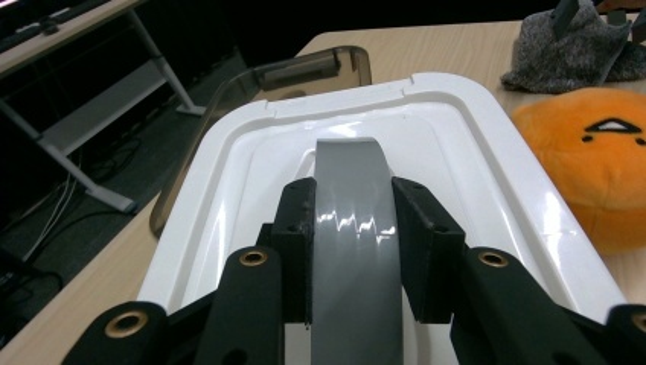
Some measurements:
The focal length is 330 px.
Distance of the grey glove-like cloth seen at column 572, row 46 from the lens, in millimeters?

~389 millimeters

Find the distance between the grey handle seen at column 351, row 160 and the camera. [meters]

~0.118 meters

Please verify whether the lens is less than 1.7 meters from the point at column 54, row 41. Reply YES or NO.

YES

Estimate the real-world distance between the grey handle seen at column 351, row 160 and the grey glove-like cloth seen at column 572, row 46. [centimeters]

~42.3 centimeters

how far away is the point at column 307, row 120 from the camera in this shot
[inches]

~8.0 inches

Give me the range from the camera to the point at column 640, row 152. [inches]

~7.8 inches

